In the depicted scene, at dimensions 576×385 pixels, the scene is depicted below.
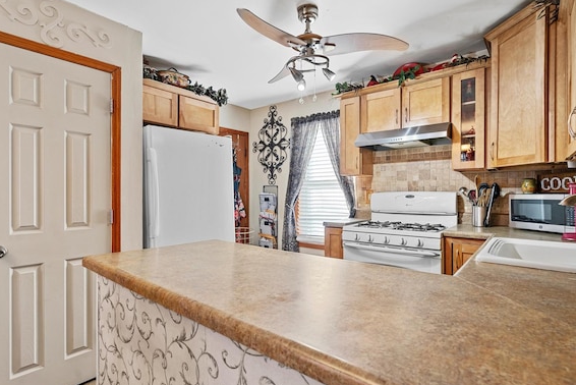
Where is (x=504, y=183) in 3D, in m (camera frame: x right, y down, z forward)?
(1.87, -0.08, 2.89)

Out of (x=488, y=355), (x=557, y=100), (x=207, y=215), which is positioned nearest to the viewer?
(x=488, y=355)

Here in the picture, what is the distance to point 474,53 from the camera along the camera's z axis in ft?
9.64

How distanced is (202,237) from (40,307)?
1176 mm

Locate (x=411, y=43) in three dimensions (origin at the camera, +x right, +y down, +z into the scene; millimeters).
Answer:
(1021, -1233, 2741)

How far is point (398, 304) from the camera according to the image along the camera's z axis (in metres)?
0.61

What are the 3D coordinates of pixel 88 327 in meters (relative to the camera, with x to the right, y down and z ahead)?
(-1.31, 0.88, 2.14)

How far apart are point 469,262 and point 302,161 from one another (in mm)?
2977

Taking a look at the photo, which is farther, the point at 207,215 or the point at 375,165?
the point at 375,165

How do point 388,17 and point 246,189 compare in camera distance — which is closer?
point 388,17

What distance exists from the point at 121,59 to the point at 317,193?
2586 millimetres

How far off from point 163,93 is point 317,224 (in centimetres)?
233

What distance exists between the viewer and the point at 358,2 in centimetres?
216

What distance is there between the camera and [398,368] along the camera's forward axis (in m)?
0.40

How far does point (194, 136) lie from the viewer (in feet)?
9.11

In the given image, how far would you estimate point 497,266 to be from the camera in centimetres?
122

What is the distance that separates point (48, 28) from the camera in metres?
1.96

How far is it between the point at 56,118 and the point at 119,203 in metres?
0.65

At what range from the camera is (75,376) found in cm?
208

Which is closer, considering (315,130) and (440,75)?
(440,75)

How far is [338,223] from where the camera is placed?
326cm

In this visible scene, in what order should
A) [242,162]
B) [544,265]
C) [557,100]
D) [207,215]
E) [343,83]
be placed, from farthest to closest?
[242,162]
[343,83]
[207,215]
[557,100]
[544,265]

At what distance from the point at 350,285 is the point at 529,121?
2190 millimetres
